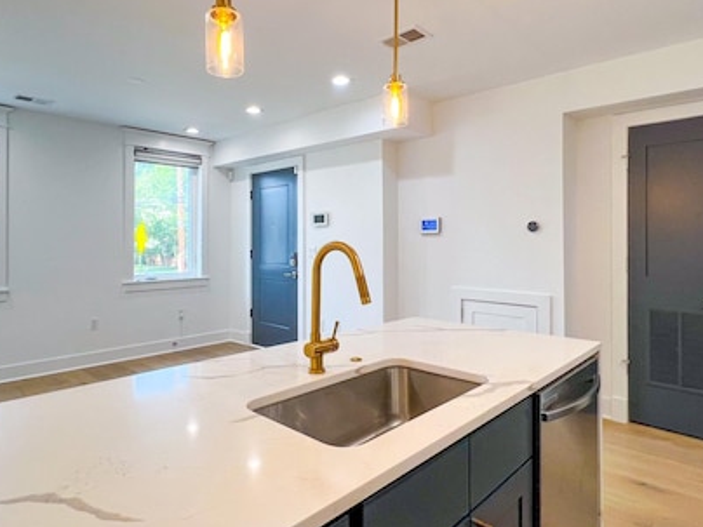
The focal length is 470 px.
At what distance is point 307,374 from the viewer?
1.51 meters

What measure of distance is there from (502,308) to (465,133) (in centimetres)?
152

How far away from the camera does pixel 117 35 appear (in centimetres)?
273

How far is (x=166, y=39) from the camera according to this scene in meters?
2.79

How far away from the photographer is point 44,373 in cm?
457

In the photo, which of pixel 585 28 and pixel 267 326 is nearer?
pixel 585 28

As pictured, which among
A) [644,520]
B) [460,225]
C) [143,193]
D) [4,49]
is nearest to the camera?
[644,520]

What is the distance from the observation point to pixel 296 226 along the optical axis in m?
5.26

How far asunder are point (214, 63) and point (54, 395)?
3.45 ft

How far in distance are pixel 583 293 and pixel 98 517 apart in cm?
371

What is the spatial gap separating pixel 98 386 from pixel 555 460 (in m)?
1.49

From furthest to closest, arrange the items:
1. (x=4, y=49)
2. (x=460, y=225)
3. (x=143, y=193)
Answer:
1. (x=143, y=193)
2. (x=460, y=225)
3. (x=4, y=49)

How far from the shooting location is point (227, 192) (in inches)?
238

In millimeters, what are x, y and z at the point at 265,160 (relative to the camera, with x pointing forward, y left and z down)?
(5508, 1045, -1243)

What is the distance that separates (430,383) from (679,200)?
2663 millimetres

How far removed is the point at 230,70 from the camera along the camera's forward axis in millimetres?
1390

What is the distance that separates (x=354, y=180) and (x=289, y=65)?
155cm

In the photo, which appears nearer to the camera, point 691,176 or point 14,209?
point 691,176

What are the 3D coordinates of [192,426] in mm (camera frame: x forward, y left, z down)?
(1099, 375, 378)

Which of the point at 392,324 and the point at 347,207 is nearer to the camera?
the point at 392,324

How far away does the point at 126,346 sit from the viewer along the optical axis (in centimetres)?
515

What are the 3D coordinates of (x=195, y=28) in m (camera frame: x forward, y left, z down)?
(2.66, 0.92, -1.39)

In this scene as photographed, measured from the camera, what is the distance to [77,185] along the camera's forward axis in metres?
4.71
